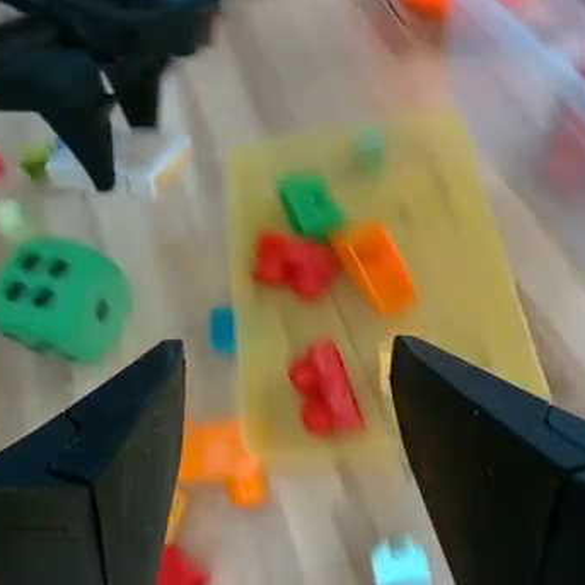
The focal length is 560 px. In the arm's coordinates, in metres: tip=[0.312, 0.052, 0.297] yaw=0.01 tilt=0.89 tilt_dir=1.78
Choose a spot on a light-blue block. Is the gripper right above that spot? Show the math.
Light-blue block: at (398, 560)
Where the gripper would land: (374, 520)
Offset right in the image ~ 0.013 m
Offset up in the image ~ -0.025 m
Image right, in the arm's axes = (cos(yaw), sin(yaw)) = (cos(0.01), sin(0.01)) = (1.000, 0.010)
Image up, in the arm's axes = (-sin(yaw), cos(yaw)) = (-0.010, 1.000)
Move = offset right * image right + offset up * image up = 0.013 * (1.000, 0.010) + (-0.025) * (-0.010, 1.000) = (0.013, -0.025) m
New position = tip + move = (0.312, 0.052) + (0.013, -0.025) = (0.325, 0.027) m
Distance to move = sqrt(0.013**2 + (-0.025)**2) = 0.028 m
Lined up (within 0.02 m)? 0.028 >= 0.02, so no
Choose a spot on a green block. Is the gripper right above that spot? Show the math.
Green block: at (62, 301)
Where the gripper would land: (374, 520)
Offset right in the image ~ -0.201 m
Offset up in the image ~ 0.141 m
Image right, in the arm's axes = (cos(yaw), sin(yaw)) = (cos(0.01), sin(0.01)) = (1.000, 0.010)
Image up, in the arm's axes = (-sin(yaw), cos(yaw)) = (-0.010, 1.000)
Move = offset right * image right + offset up * image up = -0.201 * (1.000, 0.010) + 0.141 * (-0.010, 1.000) = (-0.202, 0.139) m
New position = tip + move = (0.312, 0.052) + (-0.202, 0.139) = (0.110, 0.191) m
Distance to move = sqrt((-0.202)**2 + 0.139**2) = 0.245 m
Lined up (within 0.02 m)? 0.245 >= 0.02, so no
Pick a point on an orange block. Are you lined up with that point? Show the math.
Orange block: at (372, 261)
Where the gripper would land: (374, 520)
Offset right in the image ~ 0.020 m
Offset up in the image ~ 0.176 m
Image right, in the arm's axes = (cos(yaw), sin(yaw)) = (cos(0.01), sin(0.01)) = (1.000, 0.010)
Image up, in the arm's axes = (-sin(yaw), cos(yaw)) = (-0.010, 1.000)
Move = offset right * image right + offset up * image up = 0.020 * (1.000, 0.010) + 0.176 * (-0.010, 1.000) = (0.018, 0.176) m
New position = tip + move = (0.312, 0.052) + (0.018, 0.176) = (0.330, 0.228) m
Distance to move = sqrt(0.018**2 + 0.176**2) = 0.177 m
Lined up (within 0.02 m)? 0.177 >= 0.02, so no
